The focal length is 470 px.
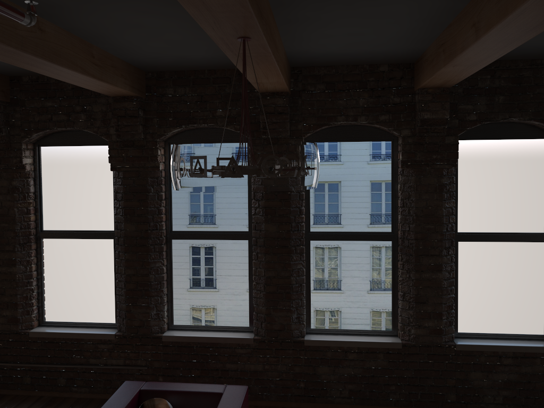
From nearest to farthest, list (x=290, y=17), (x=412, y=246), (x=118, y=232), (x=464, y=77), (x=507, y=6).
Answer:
(x=507, y=6) < (x=290, y=17) < (x=464, y=77) < (x=412, y=246) < (x=118, y=232)

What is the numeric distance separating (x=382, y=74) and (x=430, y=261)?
1852 mm

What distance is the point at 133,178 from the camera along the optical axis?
485 cm

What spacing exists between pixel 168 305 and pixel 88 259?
3.32 ft

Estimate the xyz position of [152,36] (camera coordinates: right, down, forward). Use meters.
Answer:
(-0.87, -1.07, 3.45)

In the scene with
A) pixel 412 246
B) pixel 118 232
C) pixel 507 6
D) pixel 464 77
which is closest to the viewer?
pixel 507 6

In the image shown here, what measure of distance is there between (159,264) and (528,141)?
3899 mm

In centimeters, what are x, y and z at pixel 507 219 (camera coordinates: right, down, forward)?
(233, 36, 465)

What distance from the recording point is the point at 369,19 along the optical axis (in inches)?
123

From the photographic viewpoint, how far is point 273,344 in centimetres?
475

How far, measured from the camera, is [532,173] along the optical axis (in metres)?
4.61

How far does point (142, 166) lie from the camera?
4837 millimetres

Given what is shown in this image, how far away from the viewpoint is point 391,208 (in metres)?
4.77

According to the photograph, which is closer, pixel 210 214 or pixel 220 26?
pixel 220 26

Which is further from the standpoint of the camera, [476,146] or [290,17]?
[476,146]

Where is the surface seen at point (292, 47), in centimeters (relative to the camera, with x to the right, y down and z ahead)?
(17, -109, 381)

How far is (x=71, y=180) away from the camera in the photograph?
512cm

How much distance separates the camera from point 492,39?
2.62m

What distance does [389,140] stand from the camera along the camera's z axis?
473 centimetres

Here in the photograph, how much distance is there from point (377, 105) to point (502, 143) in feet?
4.30

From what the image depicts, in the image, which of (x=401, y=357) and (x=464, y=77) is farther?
(x=401, y=357)

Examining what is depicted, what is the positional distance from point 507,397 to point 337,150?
2.89 meters

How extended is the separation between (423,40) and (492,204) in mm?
1950
